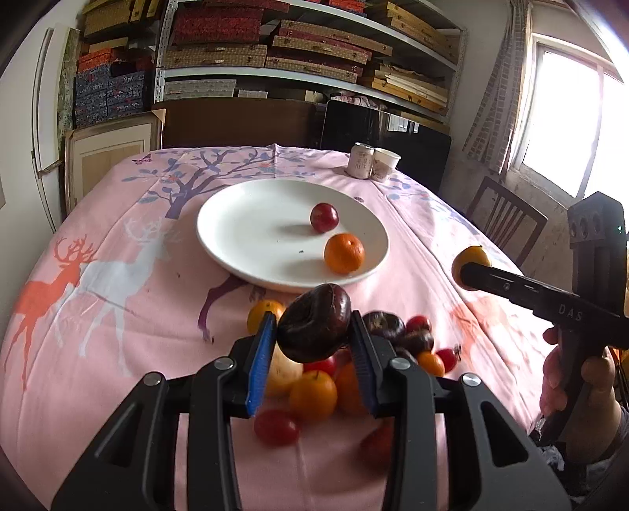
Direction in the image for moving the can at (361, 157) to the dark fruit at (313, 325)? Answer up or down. down
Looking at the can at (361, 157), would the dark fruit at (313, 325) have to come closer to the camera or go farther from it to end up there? farther
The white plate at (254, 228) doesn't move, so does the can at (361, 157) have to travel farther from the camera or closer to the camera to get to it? closer
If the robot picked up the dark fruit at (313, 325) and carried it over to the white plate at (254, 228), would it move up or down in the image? up
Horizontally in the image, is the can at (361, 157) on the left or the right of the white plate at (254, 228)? right
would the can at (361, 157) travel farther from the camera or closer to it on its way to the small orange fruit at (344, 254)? closer
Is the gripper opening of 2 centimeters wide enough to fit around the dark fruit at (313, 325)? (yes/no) no
